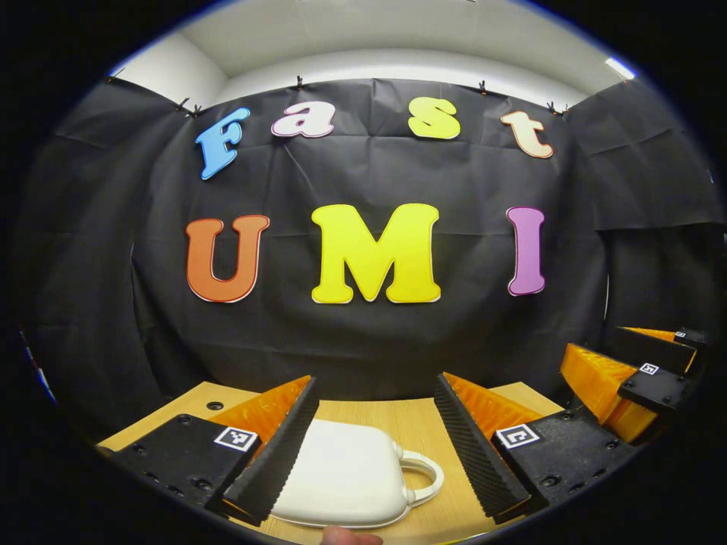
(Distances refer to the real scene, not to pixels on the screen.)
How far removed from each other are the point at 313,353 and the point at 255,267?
1.086 feet

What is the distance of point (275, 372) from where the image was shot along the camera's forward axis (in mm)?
654

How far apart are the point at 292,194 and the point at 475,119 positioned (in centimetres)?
77.3

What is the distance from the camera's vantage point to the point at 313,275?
66.8 centimetres

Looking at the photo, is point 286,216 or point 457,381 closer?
point 457,381

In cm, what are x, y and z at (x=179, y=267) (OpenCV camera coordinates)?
(-63.4, -2.3, 65.5)

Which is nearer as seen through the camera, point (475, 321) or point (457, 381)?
point (457, 381)

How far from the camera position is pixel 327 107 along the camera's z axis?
69.7cm

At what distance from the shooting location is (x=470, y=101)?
704 mm

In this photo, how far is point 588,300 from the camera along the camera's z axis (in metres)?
0.631

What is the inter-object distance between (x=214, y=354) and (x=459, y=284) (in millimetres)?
821

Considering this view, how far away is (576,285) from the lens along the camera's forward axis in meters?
0.667

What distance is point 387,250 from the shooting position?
2.195ft

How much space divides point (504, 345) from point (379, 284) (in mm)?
481

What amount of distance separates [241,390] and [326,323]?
42.4cm

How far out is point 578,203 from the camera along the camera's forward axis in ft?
2.136

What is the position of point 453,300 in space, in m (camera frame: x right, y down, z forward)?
(0.264, 0.094, 0.669)

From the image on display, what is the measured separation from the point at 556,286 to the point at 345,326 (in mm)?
759

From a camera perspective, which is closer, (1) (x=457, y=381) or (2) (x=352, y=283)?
(1) (x=457, y=381)

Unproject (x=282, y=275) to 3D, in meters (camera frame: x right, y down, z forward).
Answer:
(-0.233, 0.010, 0.666)

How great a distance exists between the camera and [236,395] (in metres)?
0.611
